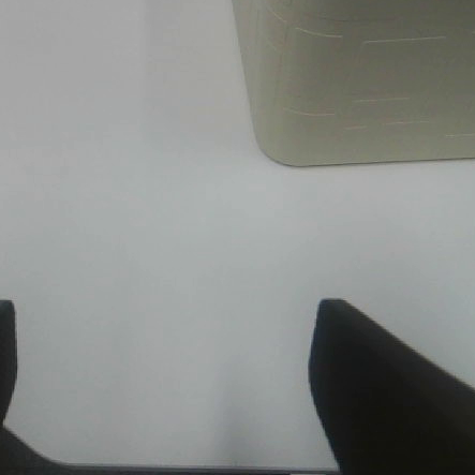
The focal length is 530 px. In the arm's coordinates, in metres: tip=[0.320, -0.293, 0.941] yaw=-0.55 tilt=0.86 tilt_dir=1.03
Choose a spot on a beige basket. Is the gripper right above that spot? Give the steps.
Beige basket: pixel (367, 57)
Where the gripper would land: (157, 433)
Offset right in the picture ≈ 0.122 m
Offset up in the picture ≈ 0.191 m
Picture right, in the arm's axes = (cos(yaw), sin(yaw)) = (cos(-0.55), sin(-0.55)) = (0.853, -0.523)
Picture up, in the arm's axes = (-sin(yaw), cos(yaw)) = (0.523, 0.853)
Move = offset right · picture right + offset up · picture up = 0.122 · (0.853, -0.523) + 0.191 · (0.523, 0.853) = (0.204, 0.099) m
Target = tip + move = (0.320, -0.293) + (0.204, 0.099) = (0.524, -0.194) m
Length of the move = √(0.204² + 0.099²) = 0.227 m
Lined up (within 0.02 m)? 0.227 ≥ 0.02, so no
